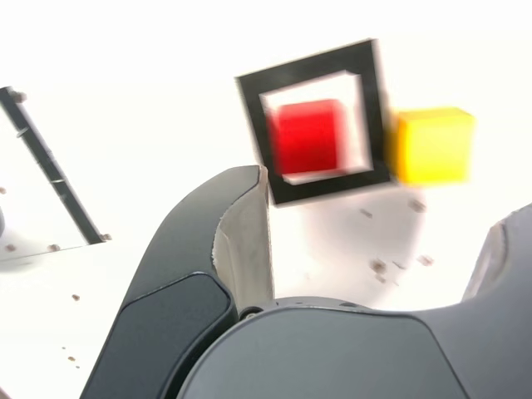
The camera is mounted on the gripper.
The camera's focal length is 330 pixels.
Provide the 3D position vector of the square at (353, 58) in the camera's frame, axes x right, y down, z forward, in centimetres. -> 5.8, -9.2, 20.9
